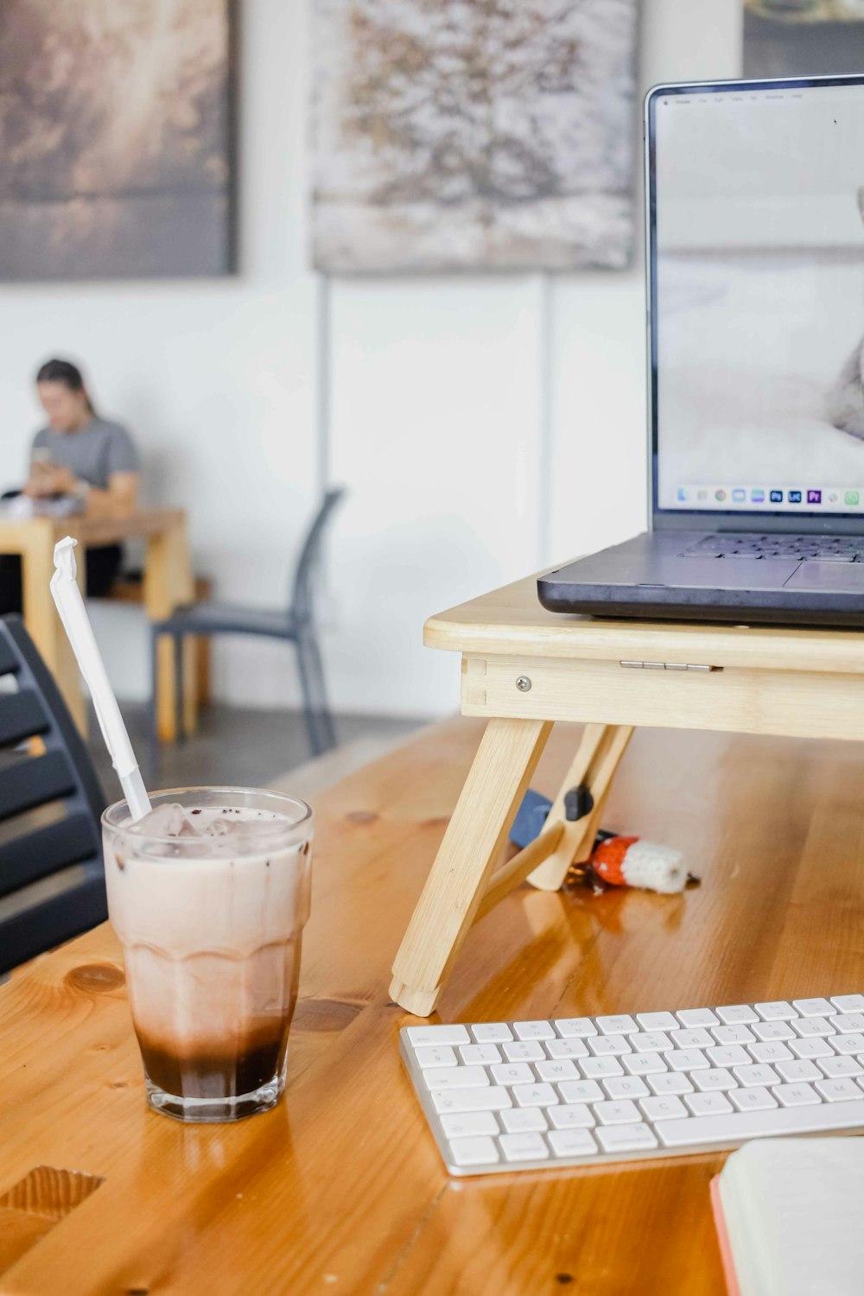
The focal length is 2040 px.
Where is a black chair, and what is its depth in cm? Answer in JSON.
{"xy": [267, 626], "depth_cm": 389.6}
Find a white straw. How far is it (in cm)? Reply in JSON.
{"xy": [98, 676], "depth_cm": 86.9}
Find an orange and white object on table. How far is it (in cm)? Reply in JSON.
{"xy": [638, 865], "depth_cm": 115.0}
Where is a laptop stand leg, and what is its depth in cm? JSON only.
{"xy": [465, 860], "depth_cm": 96.9}
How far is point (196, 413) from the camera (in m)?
4.682
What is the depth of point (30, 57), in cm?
456.8
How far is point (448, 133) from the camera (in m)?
4.181
